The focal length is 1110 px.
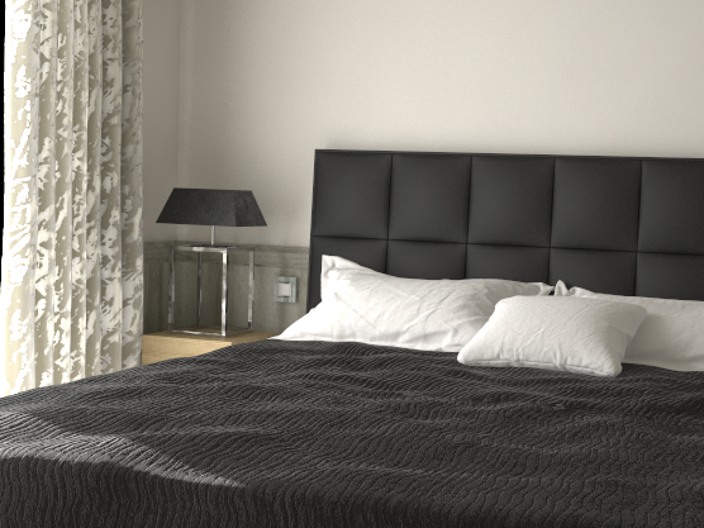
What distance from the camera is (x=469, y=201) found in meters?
5.12

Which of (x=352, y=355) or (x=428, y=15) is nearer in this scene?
(x=352, y=355)

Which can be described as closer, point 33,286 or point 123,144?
point 33,286

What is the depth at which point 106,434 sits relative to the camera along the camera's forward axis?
9.61 feet

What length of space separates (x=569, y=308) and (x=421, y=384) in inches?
31.2

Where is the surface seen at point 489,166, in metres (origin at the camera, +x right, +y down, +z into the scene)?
(0.63, -0.45, 5.07)

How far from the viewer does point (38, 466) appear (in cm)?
265

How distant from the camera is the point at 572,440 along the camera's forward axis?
2.88 meters

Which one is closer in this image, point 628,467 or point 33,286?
point 628,467

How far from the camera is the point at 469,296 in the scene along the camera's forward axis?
4.69 metres

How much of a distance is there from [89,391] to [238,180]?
249 cm

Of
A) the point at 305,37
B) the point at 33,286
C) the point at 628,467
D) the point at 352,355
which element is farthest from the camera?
the point at 305,37

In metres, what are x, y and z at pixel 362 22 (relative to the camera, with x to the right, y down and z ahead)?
(0.06, -1.17, 5.42)

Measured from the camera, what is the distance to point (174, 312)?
5921 mm

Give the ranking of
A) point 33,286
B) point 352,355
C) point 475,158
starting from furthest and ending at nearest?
point 475,158, point 33,286, point 352,355

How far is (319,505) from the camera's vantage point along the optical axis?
93.2 inches

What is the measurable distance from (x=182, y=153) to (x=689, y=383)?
10.1 ft

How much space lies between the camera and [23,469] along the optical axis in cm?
267

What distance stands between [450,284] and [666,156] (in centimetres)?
114

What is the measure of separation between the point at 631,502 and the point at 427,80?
332 cm

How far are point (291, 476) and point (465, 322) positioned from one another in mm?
2177

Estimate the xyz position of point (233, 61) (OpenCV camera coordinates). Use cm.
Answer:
(-59, -102, 572)

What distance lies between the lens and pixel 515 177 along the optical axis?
5.00 metres
